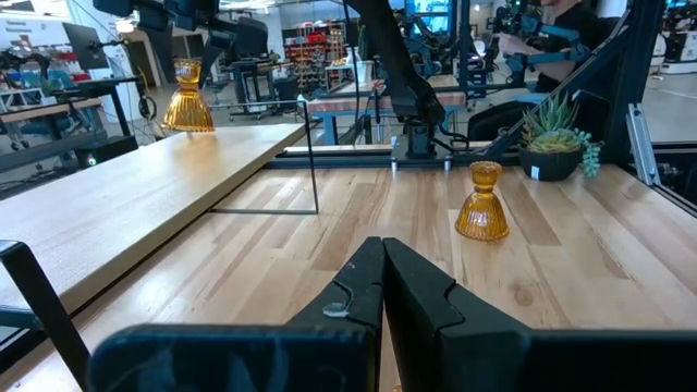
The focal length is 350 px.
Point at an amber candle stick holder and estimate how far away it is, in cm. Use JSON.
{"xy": [480, 224], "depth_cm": 46.0}
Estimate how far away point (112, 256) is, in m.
0.205
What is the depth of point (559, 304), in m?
0.334
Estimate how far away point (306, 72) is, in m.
3.840
